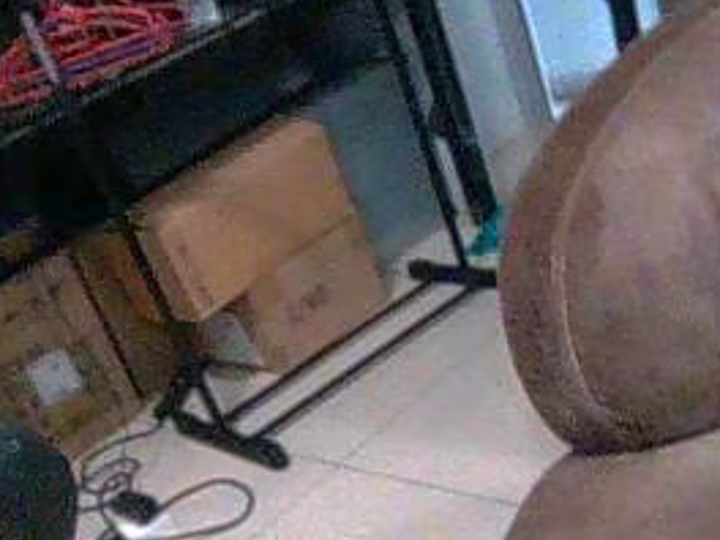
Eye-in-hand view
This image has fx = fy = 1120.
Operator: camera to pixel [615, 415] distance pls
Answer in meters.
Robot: Close to 0.953m.
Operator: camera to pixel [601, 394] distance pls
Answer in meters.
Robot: Close to 0.948m.
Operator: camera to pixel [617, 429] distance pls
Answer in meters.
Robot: Close to 0.960m.
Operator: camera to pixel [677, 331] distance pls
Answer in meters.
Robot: Close to 0.941m.
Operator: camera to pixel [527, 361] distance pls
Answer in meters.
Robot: Close to 0.974m.
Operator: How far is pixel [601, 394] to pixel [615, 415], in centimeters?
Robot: The distance is about 2.4cm.
